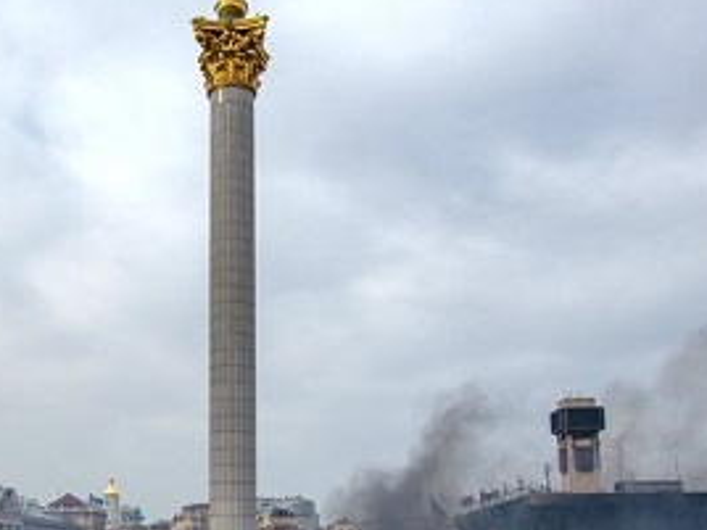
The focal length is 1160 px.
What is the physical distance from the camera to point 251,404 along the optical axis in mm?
43617

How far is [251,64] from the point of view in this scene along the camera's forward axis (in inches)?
1825

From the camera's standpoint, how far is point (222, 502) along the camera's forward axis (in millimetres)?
42957

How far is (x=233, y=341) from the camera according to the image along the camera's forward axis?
144 feet

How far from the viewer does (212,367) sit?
44.0 metres

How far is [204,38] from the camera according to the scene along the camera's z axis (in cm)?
4659
